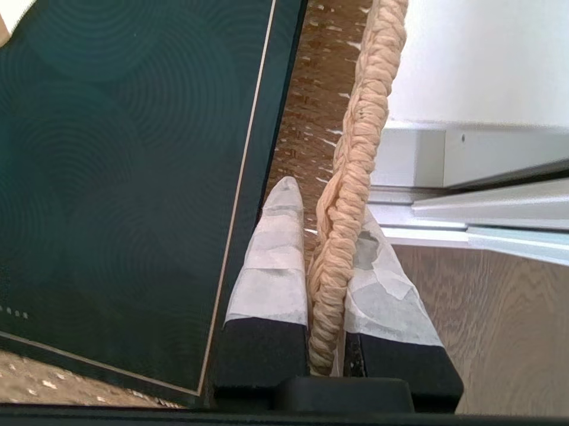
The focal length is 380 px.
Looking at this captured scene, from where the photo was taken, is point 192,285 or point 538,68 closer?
point 192,285

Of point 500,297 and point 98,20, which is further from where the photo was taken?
point 500,297

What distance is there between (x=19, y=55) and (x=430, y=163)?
0.660m

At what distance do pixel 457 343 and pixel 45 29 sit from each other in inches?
32.87

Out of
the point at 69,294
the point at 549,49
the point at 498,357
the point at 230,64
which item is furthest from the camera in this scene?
the point at 498,357

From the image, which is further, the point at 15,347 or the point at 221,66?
the point at 15,347

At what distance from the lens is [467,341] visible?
0.774m

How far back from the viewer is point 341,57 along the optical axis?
156mm

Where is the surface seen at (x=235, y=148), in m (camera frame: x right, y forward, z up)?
(-0.022, 0.173, 0.030)

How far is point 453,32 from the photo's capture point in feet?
0.832

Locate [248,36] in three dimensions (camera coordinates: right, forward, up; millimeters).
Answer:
(-15, 163, 76)

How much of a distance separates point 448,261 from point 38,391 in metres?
0.748

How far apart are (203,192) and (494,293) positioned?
2.537 feet

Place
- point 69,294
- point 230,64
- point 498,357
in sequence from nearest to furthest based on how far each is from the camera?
1. point 230,64
2. point 69,294
3. point 498,357

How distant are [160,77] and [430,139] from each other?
24.72 inches

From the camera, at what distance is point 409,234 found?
2.372ft

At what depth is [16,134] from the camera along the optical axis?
7.46 inches

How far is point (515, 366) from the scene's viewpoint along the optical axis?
2.527 ft

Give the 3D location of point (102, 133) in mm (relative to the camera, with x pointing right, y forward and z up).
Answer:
(-89, 184, 39)

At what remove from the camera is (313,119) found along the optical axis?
0.163m

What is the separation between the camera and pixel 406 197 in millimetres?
715

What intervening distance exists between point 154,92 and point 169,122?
1.5 cm

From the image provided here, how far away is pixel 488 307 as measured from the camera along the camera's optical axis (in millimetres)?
774
